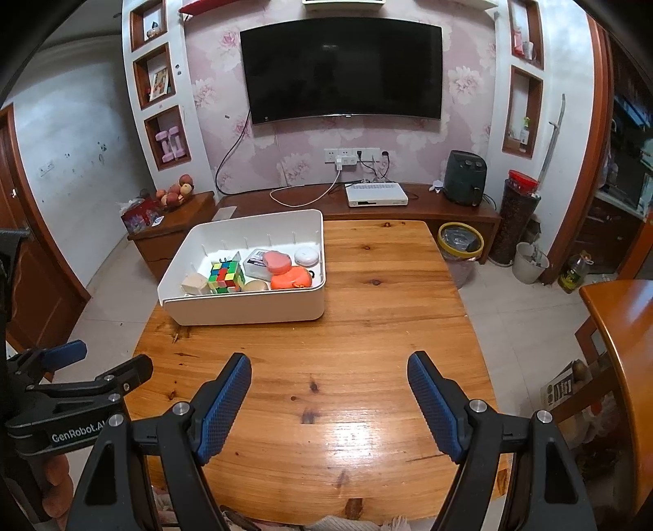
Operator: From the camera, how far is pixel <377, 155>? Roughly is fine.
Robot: 133 cm
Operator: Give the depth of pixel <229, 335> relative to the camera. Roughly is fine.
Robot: 41 cm
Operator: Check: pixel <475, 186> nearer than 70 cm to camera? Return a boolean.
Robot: False
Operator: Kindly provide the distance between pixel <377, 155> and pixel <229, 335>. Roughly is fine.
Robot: 135 cm
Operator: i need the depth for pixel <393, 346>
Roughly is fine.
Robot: 38 cm
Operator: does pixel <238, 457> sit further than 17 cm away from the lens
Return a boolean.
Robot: True
